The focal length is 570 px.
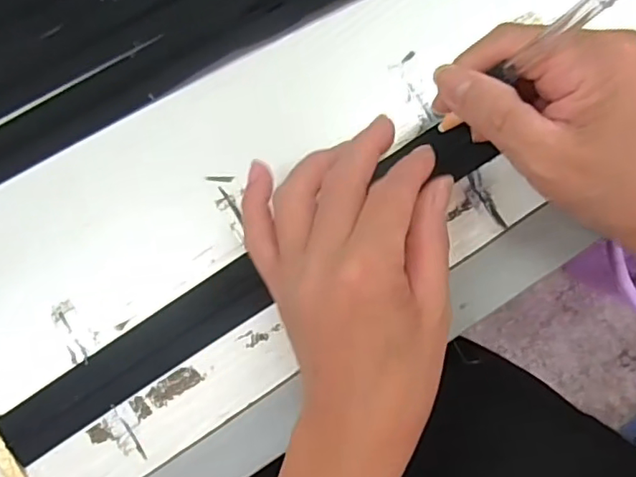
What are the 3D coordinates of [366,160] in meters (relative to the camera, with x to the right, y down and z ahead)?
(0.021, -0.035, 0.266)

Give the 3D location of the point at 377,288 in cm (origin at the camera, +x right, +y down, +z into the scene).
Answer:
(2.3, 2.1, 22.7)

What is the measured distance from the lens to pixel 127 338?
1.017ft

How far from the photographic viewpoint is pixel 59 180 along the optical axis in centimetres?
31.9

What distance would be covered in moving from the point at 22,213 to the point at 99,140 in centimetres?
6.0

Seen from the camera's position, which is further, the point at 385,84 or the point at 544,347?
the point at 544,347

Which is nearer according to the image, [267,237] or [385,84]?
[267,237]

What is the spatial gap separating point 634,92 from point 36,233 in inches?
11.83

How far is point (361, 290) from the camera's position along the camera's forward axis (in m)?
0.225

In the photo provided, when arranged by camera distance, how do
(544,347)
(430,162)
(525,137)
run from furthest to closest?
(544,347), (430,162), (525,137)

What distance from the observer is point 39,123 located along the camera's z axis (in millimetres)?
327

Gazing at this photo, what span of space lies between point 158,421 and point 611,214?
0.246m

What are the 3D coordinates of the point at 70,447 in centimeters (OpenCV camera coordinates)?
(-13.7, 11.6, 30.2)

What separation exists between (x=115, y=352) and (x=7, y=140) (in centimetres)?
13.8

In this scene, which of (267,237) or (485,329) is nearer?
(267,237)

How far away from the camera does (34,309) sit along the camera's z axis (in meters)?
0.309

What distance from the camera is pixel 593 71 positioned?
0.240m

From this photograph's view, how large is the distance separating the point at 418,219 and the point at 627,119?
0.298ft

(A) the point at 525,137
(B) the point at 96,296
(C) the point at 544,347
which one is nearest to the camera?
(A) the point at 525,137

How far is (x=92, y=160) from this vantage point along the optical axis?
0.320m

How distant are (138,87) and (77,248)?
96 mm

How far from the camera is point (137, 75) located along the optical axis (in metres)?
0.323

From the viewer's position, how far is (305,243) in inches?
9.86
